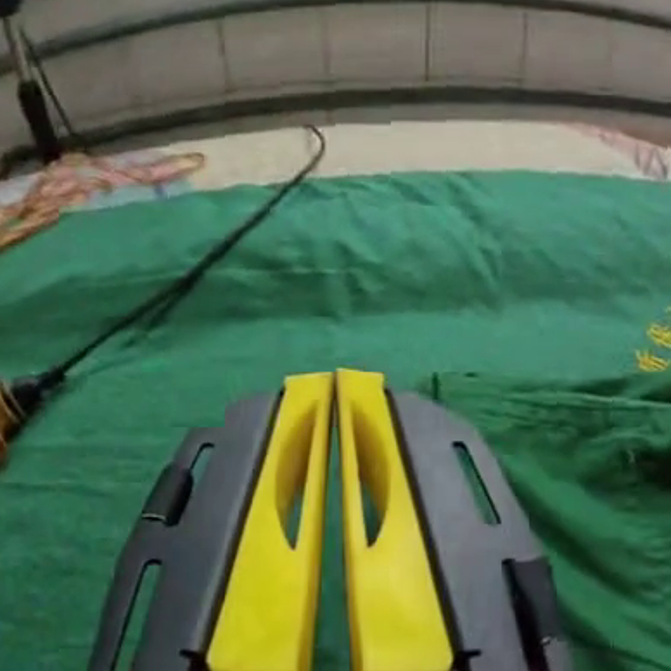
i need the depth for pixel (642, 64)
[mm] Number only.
1038
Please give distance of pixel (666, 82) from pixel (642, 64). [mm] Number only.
95
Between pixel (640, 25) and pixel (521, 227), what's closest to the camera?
pixel (521, 227)
